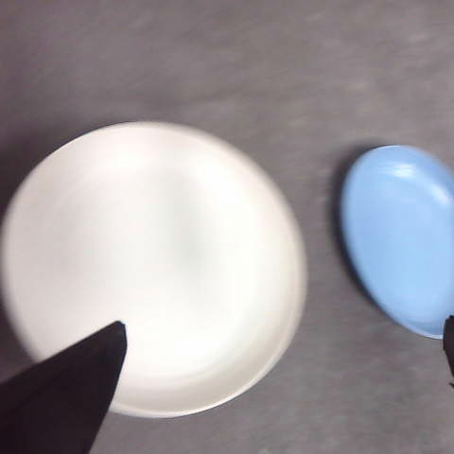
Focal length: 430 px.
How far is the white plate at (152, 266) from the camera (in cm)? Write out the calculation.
True size ≈ 20.6 cm
Opposite edges: (25, 180), (284, 353)
Size in the image = √((284 - 25)² + (353 - 180)²) = 311 px
Distance = focal length × true size / size in the image = 430 × 20.6 / 311 = 28.5 cm
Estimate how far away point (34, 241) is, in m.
0.27
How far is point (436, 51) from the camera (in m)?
0.60
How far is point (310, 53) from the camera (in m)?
0.46
